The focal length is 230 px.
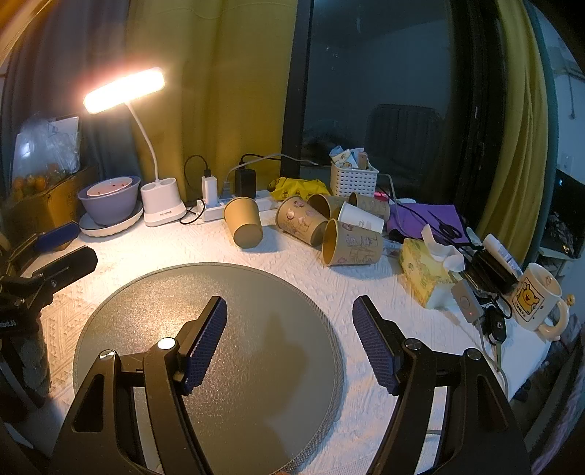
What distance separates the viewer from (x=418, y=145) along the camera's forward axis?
0.797m

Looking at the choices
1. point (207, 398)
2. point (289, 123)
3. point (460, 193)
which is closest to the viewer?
point (207, 398)

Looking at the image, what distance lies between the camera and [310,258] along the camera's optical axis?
374mm

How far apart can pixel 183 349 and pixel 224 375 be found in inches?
5.77

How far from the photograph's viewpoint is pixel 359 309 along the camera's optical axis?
109 mm

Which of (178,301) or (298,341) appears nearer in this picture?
(298,341)

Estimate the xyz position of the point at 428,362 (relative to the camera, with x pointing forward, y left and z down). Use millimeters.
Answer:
(60, -50, 44)

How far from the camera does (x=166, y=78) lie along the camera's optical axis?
329 millimetres

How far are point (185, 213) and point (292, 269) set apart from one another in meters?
0.299

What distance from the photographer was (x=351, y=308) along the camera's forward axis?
278mm

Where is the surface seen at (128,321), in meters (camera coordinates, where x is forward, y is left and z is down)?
(0.217, 0.203, 0.103)

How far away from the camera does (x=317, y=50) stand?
466mm

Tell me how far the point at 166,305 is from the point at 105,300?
0.107 metres

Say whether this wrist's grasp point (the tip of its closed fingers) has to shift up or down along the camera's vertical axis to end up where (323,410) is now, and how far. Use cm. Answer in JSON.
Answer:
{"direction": "down", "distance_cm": 11.8}

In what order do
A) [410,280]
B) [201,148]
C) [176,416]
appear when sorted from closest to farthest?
1. [176,416]
2. [410,280]
3. [201,148]

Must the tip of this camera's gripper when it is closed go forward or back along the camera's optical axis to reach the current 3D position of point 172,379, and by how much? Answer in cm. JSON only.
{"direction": "back", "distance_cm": 7.4}

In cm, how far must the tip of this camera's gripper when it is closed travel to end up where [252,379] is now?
11.9

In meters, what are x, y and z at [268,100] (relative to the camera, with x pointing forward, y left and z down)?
(0.426, 0.047, -0.306)

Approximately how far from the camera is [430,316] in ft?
0.848

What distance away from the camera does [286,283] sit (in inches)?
12.27

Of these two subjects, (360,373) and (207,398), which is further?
(360,373)

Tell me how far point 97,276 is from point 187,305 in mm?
192

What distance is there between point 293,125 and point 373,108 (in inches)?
13.00

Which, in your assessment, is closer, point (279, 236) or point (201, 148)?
point (279, 236)

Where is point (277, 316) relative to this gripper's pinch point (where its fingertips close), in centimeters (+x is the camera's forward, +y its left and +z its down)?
(12.9, 1.5, 5.6)

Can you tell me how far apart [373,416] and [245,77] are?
0.585 m

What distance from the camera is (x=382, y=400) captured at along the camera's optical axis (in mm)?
165
